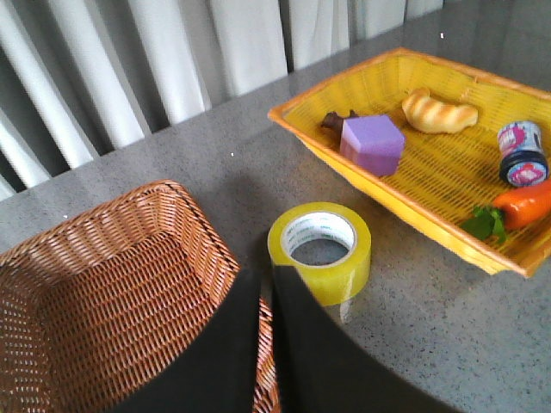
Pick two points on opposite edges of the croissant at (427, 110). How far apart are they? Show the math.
True size ≈ 9.8 cm
Endpoints: (403, 101), (465, 126)
Size in pixels = √((465 − 403)² + (126 − 101)²) = 67 px
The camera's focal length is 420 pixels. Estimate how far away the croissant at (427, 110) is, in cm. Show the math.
Distance from the camera = focal length × true size ÷ size in pixels = 420 × 9.8 ÷ 67 = 61.4 cm
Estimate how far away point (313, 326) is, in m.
0.080
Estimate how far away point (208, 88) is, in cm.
73.8
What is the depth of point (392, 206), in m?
0.473
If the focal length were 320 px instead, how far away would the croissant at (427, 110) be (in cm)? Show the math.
Distance from the camera = focal length × true size ÷ size in pixels = 320 × 9.8 ÷ 67 = 46.8 cm
